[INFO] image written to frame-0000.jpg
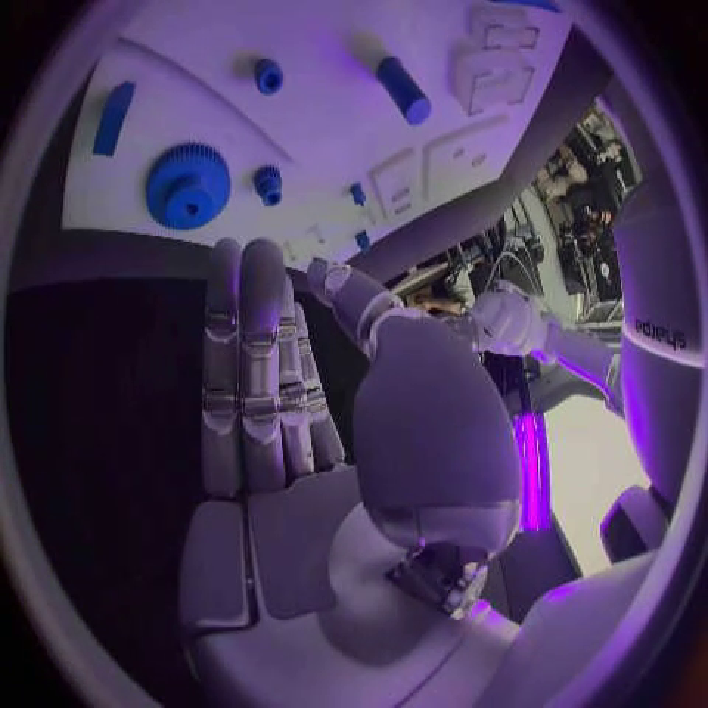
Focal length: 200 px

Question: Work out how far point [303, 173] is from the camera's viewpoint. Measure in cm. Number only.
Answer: 15.3

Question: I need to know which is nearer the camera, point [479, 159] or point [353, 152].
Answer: point [353, 152]

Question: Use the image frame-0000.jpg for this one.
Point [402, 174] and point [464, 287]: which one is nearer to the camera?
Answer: point [402, 174]

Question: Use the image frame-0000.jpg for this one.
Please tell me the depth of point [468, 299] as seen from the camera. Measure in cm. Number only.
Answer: 145.6

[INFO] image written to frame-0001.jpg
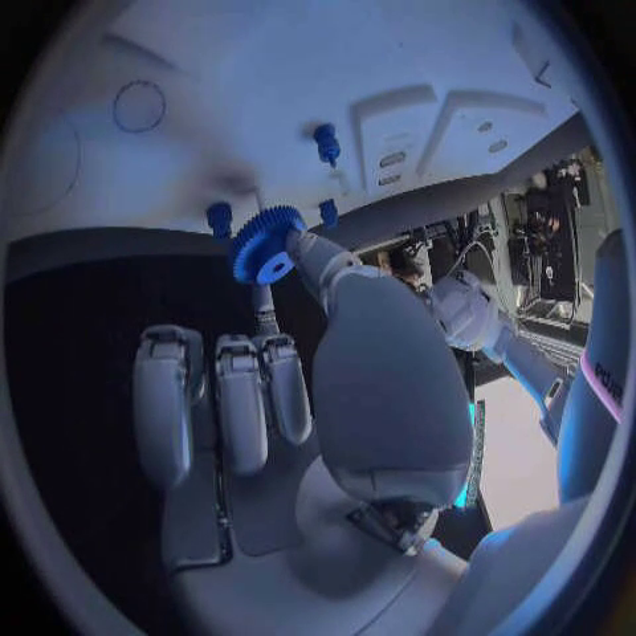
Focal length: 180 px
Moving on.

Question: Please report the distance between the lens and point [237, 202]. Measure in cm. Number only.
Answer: 14.3

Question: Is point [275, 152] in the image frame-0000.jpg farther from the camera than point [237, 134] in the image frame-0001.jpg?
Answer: yes

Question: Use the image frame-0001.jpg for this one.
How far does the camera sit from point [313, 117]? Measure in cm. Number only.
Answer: 8.1

